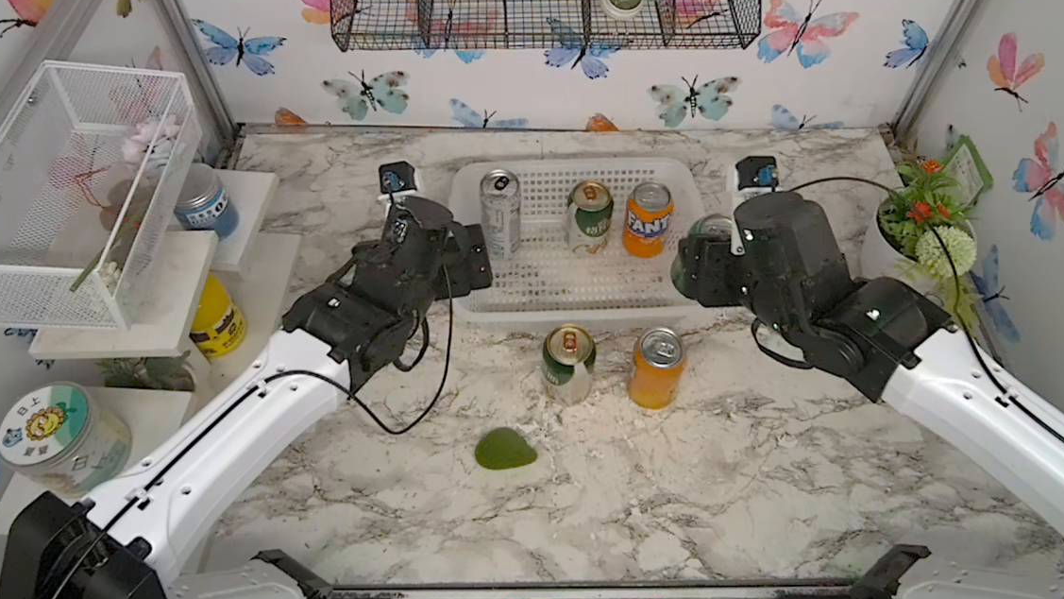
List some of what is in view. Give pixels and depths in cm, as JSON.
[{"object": "orange juice can", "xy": [657, 354], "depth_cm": 84.4}, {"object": "orange Fanta can", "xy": [647, 227], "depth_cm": 99.2}, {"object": "silver tall drink can", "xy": [500, 189], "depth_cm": 95.9}, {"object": "white mesh box", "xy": [92, 163], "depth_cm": 92.5}, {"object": "white stepped shelf", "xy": [154, 364], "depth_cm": 85.2}, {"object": "green leaf piece", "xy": [497, 450], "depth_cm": 86.9}]
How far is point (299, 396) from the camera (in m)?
0.506
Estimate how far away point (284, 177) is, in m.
1.174
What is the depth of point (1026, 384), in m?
0.977
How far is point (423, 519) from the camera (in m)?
0.834
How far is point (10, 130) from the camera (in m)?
0.686
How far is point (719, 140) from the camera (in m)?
1.229
